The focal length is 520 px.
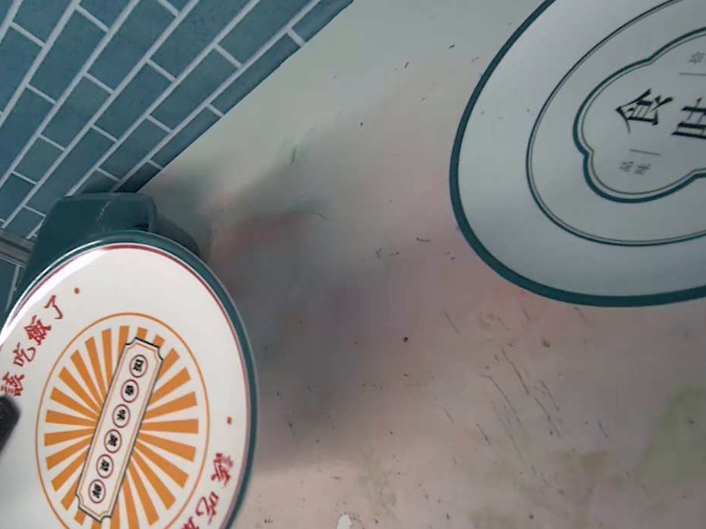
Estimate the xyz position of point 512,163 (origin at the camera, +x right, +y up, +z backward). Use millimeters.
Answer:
(81, 49, -322)

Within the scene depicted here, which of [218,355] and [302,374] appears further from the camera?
[302,374]

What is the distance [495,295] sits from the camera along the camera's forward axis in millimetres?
301

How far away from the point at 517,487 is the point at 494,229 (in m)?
0.12

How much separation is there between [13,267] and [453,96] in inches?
29.18

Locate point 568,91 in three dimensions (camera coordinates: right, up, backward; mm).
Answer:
(107, 83, -323)

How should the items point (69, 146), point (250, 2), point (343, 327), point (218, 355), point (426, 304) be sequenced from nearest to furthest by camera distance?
1. point (218, 355)
2. point (426, 304)
3. point (343, 327)
4. point (250, 2)
5. point (69, 146)

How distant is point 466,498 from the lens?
0.867 ft

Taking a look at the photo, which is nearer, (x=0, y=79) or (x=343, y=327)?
(x=343, y=327)

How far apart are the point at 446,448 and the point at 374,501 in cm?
5.0

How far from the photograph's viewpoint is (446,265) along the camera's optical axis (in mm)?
326

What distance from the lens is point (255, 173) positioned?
489 millimetres

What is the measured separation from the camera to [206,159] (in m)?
0.56

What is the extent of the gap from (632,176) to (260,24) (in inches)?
14.79

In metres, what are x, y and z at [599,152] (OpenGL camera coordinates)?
(0.114, 0.049, -0.299)

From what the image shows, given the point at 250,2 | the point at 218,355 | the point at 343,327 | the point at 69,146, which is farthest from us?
the point at 69,146

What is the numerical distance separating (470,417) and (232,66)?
43.5cm

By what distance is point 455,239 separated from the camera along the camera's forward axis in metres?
0.33

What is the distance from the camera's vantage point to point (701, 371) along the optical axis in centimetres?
23.8

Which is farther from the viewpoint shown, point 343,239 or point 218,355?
point 343,239

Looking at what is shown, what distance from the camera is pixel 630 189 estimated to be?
283mm

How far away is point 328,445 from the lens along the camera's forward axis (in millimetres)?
322

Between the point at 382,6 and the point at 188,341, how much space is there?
334 millimetres
